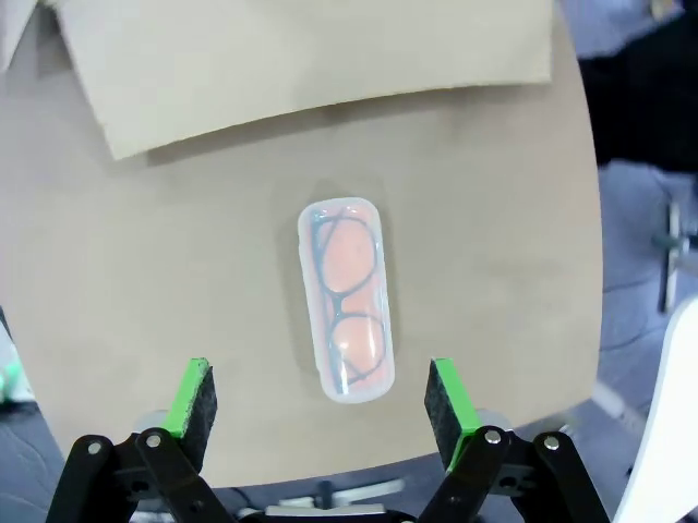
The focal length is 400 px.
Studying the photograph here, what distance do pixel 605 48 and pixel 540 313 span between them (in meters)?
1.485

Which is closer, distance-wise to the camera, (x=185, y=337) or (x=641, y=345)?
(x=185, y=337)

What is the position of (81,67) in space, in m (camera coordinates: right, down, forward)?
(-0.176, -0.132, 0.190)

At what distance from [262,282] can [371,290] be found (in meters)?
0.087

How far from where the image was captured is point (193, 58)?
0.685 feet

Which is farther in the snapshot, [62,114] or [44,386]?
[44,386]

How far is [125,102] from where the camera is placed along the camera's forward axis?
8.51 inches

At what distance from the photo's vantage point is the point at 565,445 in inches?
3.49

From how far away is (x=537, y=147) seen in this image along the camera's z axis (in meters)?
0.306

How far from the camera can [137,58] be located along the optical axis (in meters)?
0.199

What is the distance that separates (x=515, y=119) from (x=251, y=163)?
0.726 feet

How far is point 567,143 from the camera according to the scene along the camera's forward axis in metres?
0.307

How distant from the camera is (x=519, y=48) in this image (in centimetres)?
24.0

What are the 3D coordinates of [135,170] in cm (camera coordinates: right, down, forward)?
(-17.2, -7.9, 27.7)

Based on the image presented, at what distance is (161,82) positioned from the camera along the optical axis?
0.701 feet

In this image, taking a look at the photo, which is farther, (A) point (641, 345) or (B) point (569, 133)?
(A) point (641, 345)

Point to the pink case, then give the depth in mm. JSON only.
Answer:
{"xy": [348, 300], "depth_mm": 309}

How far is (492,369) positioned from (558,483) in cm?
28.5
